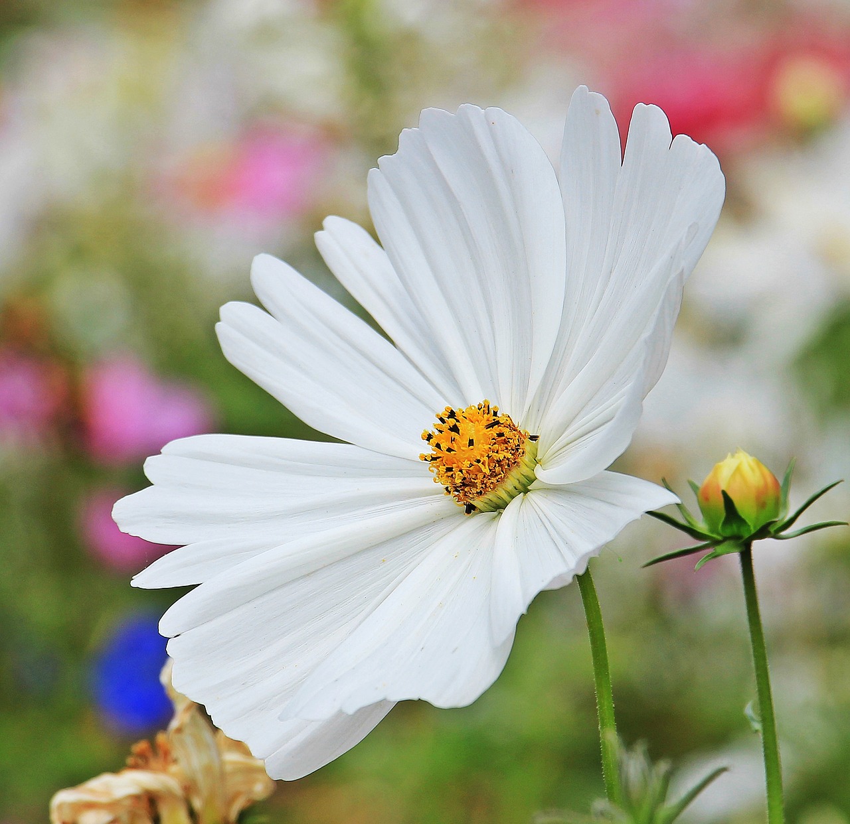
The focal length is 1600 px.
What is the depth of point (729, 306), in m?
0.38
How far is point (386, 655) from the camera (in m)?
0.15
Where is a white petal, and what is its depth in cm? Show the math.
Pixel: (622, 262)
Opposite edges: (574, 476), (653, 109)
Size in pixels = sqrt((653 - 574)^2 + (476 - 109)^2) = 375 px
Physical size: about 3.7 cm
Distance from the camera = focal length * physical size / size in pixels = 1600 * 3.7 / 375 = 15.8 cm
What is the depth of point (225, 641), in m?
0.16
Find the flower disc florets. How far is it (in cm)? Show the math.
Pixel: (480, 456)
Opposite edges: (436, 424), (526, 489)
Size in pixels = sqrt((526 - 436)^2 + (489 - 424)^2) = 111 px
Physical size: about 1.2 cm
Distance from the camera = focal length * physical size / size in pixels = 1600 * 1.2 / 111 = 17.3 cm
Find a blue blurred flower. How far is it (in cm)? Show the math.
Pixel: (132, 677)
Opposite edges: (132, 734), (133, 615)
Size in pixels = sqrt((133 - 132)^2 + (734 - 615)^2) = 119 px
Physical size: about 2.8 cm
Distance from the camera = focal length * physical size / size in pixels = 1600 * 2.8 / 119 = 37.6 cm
